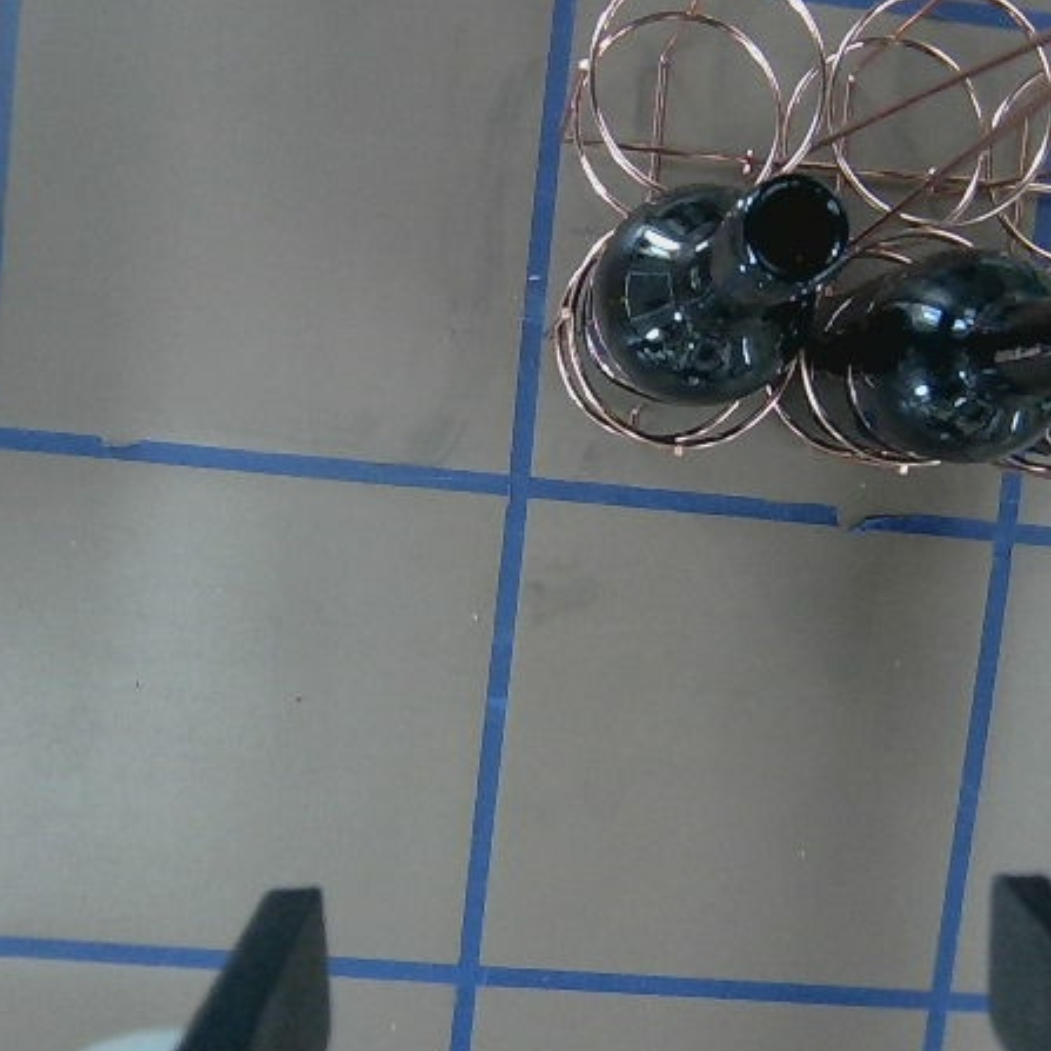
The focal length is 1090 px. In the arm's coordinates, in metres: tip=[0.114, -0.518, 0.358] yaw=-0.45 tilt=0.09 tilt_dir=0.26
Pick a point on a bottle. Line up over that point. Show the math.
Bottle: pixel (683, 269)
Where the gripper would land: (549, 599)
Gap right in the image ≈ 0.035 m
Gap up in the image ≈ 0.123 m
Image right, in the arm's axes = (cos(yaw), sin(yaw)) = (cos(-0.45), sin(-0.45)) = (0.900, -0.435)
Image up, in the arm's axes = (-sin(yaw), cos(yaw)) = (0.435, 0.900)
Move = gap right × image right + gap up × image up = 0.035 × (0.900, -0.435) + 0.123 × (0.435, 0.900) = (0.085, 0.095) m
Target = tip + move = (0.114, -0.518) + (0.085, 0.095) = (0.199, -0.423) m
Length of the move = √(0.085² + 0.095²) = 0.127 m
Lined up already (within 0.02 m)? 0.127 ≥ 0.02, so no
